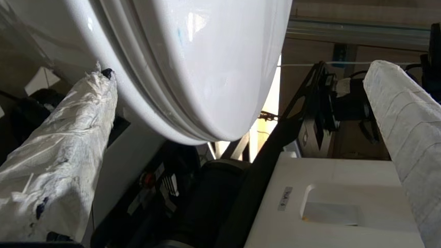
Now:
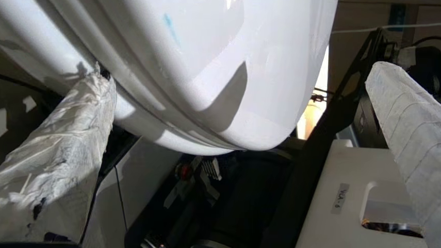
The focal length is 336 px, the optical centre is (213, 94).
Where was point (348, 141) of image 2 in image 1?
[293, 153]
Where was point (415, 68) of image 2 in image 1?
[349, 96]
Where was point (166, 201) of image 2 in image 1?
[129, 208]
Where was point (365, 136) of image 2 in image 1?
[307, 149]
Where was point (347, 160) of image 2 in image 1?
[292, 168]
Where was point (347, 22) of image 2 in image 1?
[296, 57]
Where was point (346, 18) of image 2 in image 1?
[296, 53]
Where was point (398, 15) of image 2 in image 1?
[341, 53]
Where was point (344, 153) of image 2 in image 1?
[289, 162]
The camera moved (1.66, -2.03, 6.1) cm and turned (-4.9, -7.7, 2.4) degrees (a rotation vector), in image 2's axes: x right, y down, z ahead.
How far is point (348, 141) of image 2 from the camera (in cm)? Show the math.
Match in image 1: (293, 153)
Lens distortion: small
Without the rotation = (293, 153) rotated by (4.9, 7.7, -2.4) degrees = (343, 121)
Shift in y = 121 - 141 = -20 px
Pixels from centre = 121 - 94 = 27 px
Depth = (focal length * move down - pixels from centre * move ahead) / shift = (336 * (-2.03) - 27 * 6.1) / (-20) = (-682.08 - 164.7) / (-20) = -846.78 / (-20) = 42.3 cm
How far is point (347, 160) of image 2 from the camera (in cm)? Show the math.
Match in image 1: (292, 168)
Lens distortion: small
Without the rotation = (292, 168) rotated by (4.9, 7.7, -2.4) degrees = (342, 136)
Shift in y = 136 - 160 = -24 px
Pixels from centre = 136 - 94 = 42 px
Depth = (focal length * move down - pixels from centre * move ahead) / shift = (336 * (-2.03) - 42 * 6.1) / (-24) = (-682.08 - 256.2) / (-24) = -938.28 / (-24) = 39.1 cm
